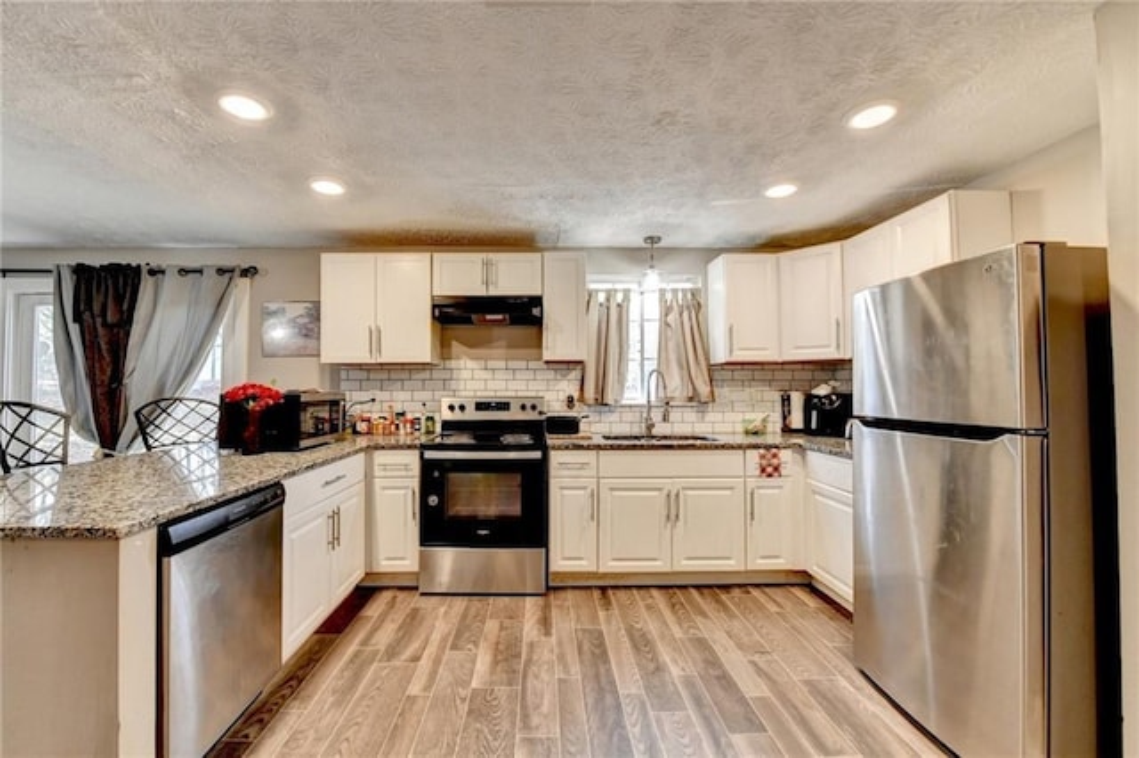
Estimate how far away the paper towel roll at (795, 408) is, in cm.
345.1
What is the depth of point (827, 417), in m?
3.225
